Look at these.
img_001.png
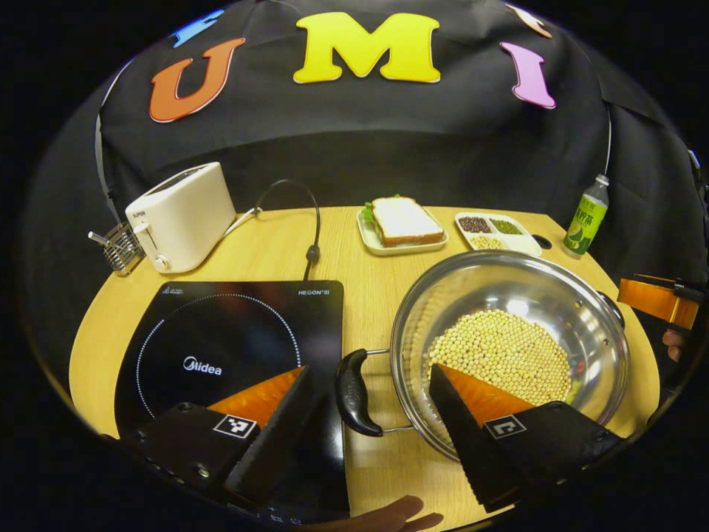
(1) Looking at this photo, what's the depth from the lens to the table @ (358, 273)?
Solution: 12.8 in
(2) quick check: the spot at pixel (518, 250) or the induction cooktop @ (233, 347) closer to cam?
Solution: the induction cooktop @ (233, 347)
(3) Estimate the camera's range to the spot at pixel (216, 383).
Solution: 5.7 in
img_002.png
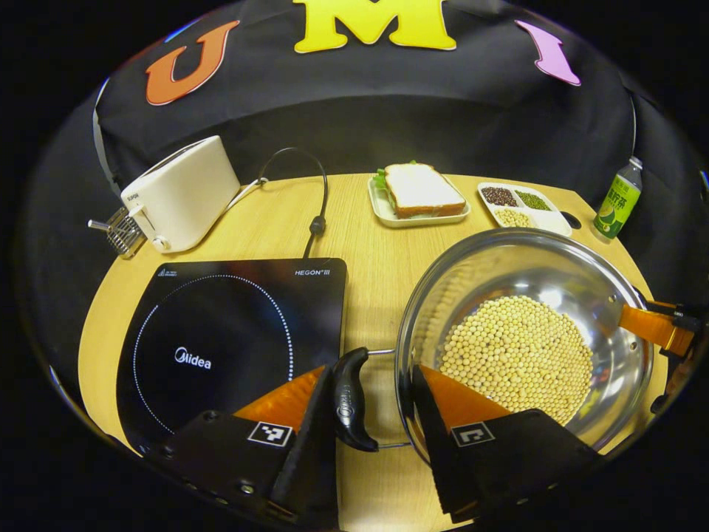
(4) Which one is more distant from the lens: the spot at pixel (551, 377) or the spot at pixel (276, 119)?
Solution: the spot at pixel (276, 119)
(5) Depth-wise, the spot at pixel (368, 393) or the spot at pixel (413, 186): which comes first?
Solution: the spot at pixel (368, 393)
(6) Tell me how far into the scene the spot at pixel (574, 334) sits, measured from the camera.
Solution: 6.1 in
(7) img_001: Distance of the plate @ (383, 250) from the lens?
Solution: 13.6 in
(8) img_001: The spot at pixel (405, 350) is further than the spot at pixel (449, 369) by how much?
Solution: 1.3 in
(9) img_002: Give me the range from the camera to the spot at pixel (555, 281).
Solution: 7.0 in
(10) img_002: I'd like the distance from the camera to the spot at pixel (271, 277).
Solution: 8.2 in
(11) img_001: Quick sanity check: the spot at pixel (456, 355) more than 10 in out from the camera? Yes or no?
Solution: no
